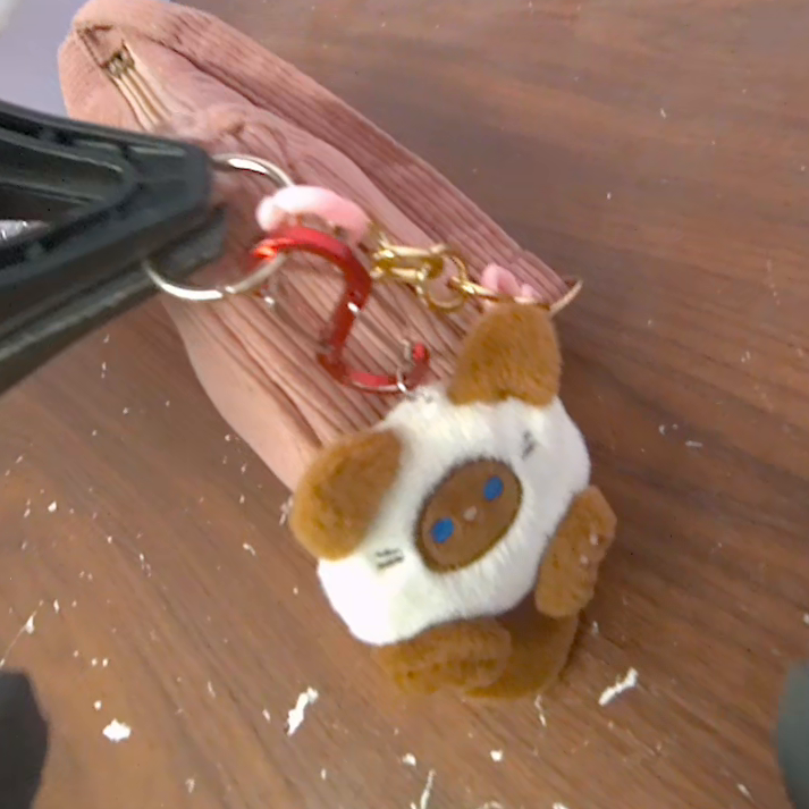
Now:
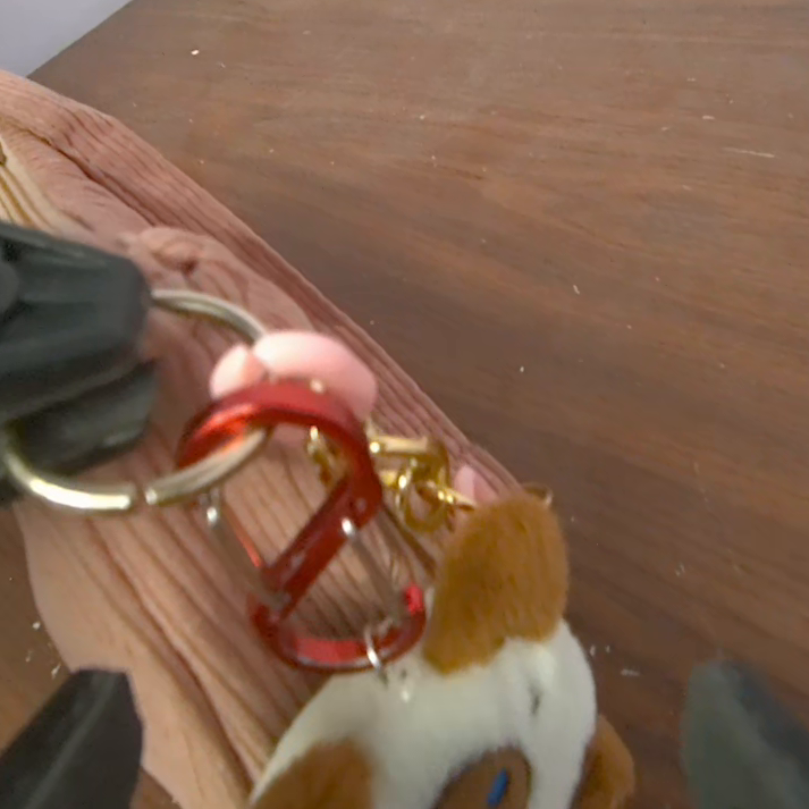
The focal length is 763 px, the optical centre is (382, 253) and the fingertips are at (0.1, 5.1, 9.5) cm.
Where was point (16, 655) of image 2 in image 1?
[215, 460]
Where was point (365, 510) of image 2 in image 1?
[361, 297]
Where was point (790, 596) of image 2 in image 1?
out of view
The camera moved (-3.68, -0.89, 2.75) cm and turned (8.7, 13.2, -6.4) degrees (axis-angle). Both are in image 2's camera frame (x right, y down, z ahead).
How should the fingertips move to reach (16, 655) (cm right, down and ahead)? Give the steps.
Same point in image 1: (215, 460)
Lens distortion: small, but non-square pixels can throw off triangulation
Estimated depth ≈ 27.9 cm
Right of the camera ≈ -13.5 cm
Down from the camera ≈ 13.8 cm
Offset = (right, down, depth) − fingertips = (-13.5, 13.8, 27.9) − (0.1, 5.1, 9.5) = (-13.6, 8.7, 18.4) cm
Between the fingers? no
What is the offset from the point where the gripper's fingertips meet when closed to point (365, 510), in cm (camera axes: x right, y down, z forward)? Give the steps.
Same point in image 1: (361, 297)
Lens distortion: small
Without the rotation = (361, 297) rotated by (-8.7, -13.2, 6.4) degrees = (167, 406)
Disparity in x = 167 − 365 = -198 px
Pixels from centre = 167 − 382 = -215 px
Depth = (focal length × move right − pixels from centre × move ahead) ÷ disparity = (763 × (-3.68) − (-215) × 2.75) ÷ (-198) = (-2807.84 − (-591.25)) ÷ (-198) = -2216.59 ÷ (-198) = 11.2 cm
Right of the camera ≈ -0.3 cm
Down from the camera ≈ 3.5 cm
Offset = (right, down, depth) − fingertips = (-0.3, 3.5, 11.2) − (0.1, 5.1, 9.5) = (-0.4, -1.6, 1.7) cm
Between the fingers? no
